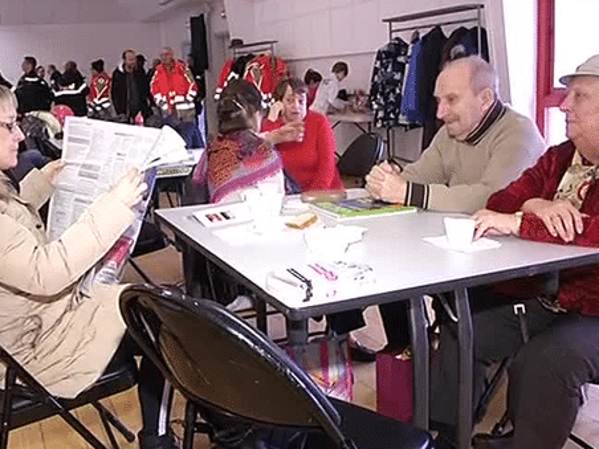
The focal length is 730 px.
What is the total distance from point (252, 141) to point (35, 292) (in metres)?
1.13

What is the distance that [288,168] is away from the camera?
10.1 ft

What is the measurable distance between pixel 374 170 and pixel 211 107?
3.00 ft

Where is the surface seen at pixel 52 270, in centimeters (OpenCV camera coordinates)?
(-51, 10, 151)

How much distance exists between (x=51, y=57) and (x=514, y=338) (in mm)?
1528

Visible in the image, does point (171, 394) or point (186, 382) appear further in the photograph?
point (171, 394)

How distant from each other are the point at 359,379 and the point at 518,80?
6.33 ft

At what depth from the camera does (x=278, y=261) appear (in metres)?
1.59

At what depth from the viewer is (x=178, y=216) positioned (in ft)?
7.06

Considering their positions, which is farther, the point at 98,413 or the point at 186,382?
the point at 98,413

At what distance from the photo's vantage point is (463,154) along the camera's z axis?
2282 mm

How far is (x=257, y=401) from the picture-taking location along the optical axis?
1.20 m

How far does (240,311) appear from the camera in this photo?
281 centimetres

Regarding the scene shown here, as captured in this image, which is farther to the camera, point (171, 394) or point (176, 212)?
point (176, 212)

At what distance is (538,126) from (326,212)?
63cm

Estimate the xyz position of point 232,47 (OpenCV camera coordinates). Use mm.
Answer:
(-87, -230, 940)

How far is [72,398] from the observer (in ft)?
5.39

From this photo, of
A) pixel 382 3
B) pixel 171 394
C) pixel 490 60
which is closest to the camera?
pixel 382 3

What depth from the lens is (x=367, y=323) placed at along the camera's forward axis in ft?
10.3

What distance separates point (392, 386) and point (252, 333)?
1182mm

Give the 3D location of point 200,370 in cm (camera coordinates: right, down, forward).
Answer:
(-17, 24, 123)

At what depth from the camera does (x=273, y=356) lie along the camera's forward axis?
107 centimetres

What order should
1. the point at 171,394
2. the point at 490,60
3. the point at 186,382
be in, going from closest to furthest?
the point at 490,60 < the point at 186,382 < the point at 171,394
